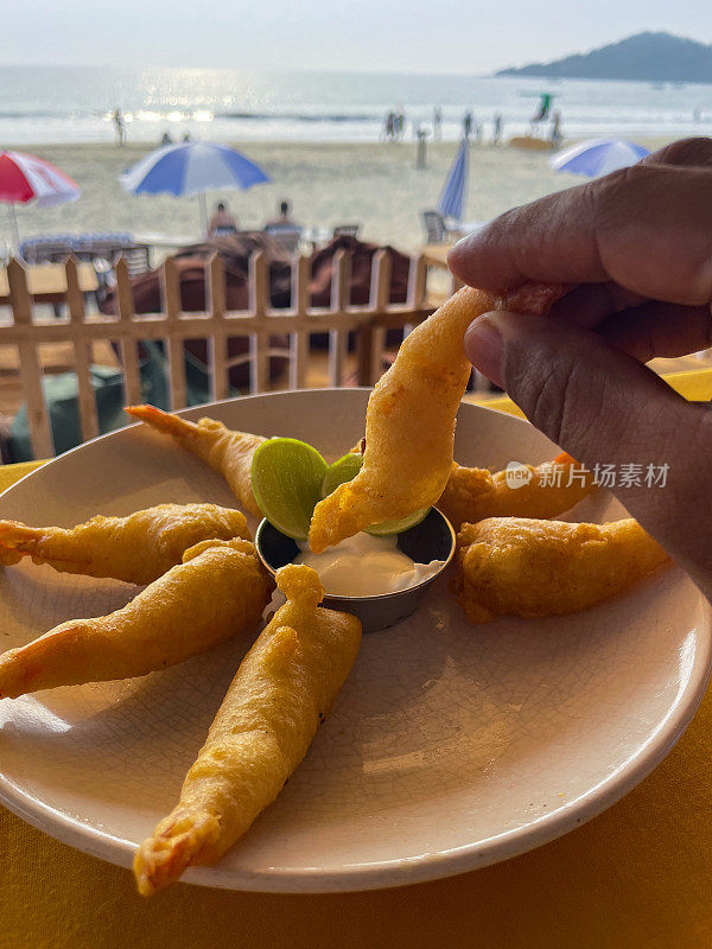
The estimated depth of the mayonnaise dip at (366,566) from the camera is 0.316 metres.
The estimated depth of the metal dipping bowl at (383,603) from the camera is 0.303 metres.
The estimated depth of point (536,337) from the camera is 0.248 metres.
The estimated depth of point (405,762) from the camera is 0.264 metres.
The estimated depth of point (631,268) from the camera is 0.231 metres.
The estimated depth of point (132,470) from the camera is 0.384 metres.
